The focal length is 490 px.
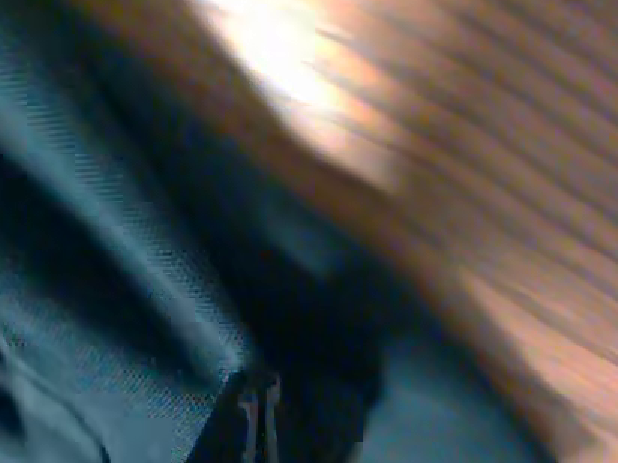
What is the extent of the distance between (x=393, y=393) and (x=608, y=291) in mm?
52

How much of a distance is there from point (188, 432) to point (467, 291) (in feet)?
0.246

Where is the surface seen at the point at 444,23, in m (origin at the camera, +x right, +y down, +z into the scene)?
(0.024, -0.037, 0.088)

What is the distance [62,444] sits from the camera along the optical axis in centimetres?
13.2

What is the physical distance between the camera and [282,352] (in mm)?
118

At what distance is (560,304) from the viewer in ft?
0.364

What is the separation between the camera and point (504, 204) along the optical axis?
4.01 inches

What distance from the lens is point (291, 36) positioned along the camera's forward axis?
9.0cm

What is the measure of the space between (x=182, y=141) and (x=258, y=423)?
2.29 inches

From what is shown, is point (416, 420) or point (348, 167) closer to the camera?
point (348, 167)

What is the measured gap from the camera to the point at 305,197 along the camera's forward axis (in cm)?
10.4

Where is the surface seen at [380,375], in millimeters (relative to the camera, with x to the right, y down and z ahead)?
(17, 35, 120)

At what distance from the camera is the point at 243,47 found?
0.091 metres

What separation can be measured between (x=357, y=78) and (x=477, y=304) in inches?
2.24

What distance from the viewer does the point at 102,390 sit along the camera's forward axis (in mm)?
117

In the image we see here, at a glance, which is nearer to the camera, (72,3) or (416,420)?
(72,3)

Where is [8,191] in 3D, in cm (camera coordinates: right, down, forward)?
(-6.8, -0.9, 10.3)

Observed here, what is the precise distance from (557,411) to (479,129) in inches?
2.94

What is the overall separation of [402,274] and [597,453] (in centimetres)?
7.2

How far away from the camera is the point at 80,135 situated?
0.095 meters

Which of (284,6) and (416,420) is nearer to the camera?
(284,6)
